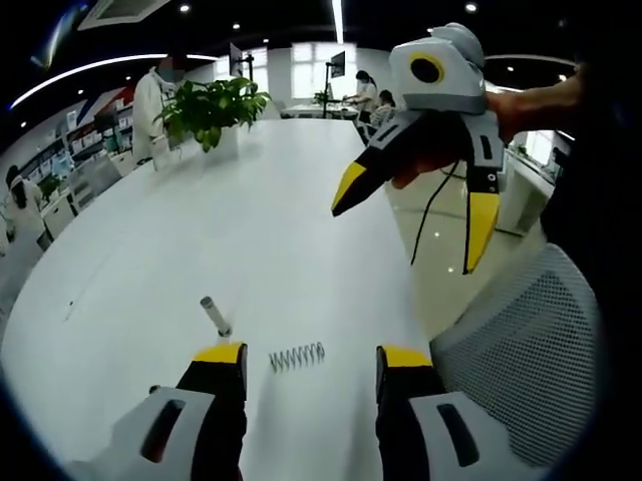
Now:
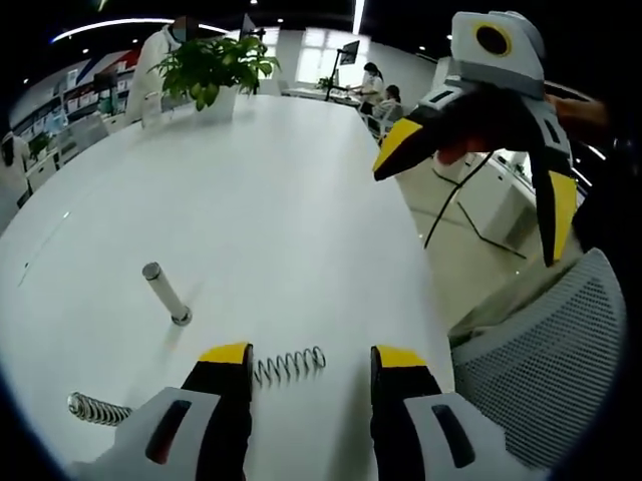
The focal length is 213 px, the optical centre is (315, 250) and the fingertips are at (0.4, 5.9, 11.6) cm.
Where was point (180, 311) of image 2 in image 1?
[223, 326]
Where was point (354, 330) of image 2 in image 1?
[356, 330]
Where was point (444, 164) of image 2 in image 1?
[398, 189]
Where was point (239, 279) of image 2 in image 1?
[263, 299]
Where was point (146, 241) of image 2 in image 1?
[181, 273]
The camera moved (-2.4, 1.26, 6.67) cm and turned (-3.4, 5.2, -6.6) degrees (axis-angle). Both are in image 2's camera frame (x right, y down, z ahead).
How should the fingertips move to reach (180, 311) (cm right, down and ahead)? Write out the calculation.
Same point in image 1: (223, 326)
Lens distortion: too large to triangulate
Depth by eye ~ 12.2 cm
Right of the camera ~ -9.5 cm
Down from the camera ~ 4.3 cm
From the fingertips = (right, down, depth) - fingertips = (-9.5, 4.3, 12.2) - (0.4, 5.9, 11.6) = (-9.9, -1.6, 0.6) cm
Between the fingers? no
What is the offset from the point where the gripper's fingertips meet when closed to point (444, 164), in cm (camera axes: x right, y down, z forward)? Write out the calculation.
Same point in image 1: (398, 189)
Lens distortion: too large to triangulate
Depth by eye ~ 14.0 cm
Right of the camera ~ 10.5 cm
Down from the camera ~ -7.0 cm
From the fingertips = (right, down, depth) - fingertips = (10.5, -7.0, 14.0) - (0.4, 5.9, 11.6) = (10.1, -12.9, 2.4) cm
Between the fingers? no
